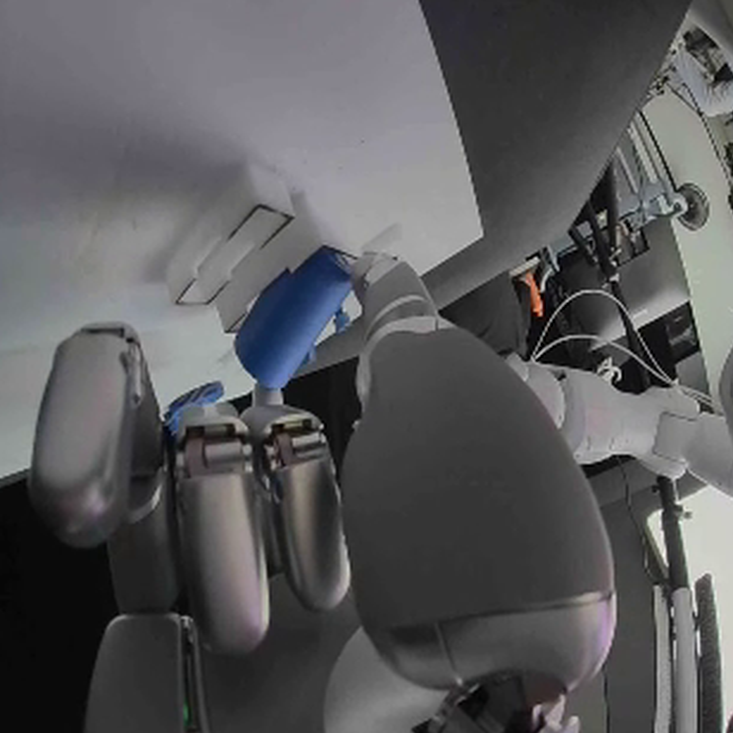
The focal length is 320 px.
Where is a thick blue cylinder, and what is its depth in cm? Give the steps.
Position in the image: (293, 308)
Opposite edges: (263, 294), (320, 333)
Size in the image = sqrt((320 - 263)^2 + (333 - 294)^2) = 69 px
Actual size ≈ 2.9 cm
Distance = focal length * actual size / size in the image = 320 * 2.9 / 69 = 13.4 cm
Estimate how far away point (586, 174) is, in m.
0.276
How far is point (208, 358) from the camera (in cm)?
23.6
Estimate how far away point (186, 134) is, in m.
0.071
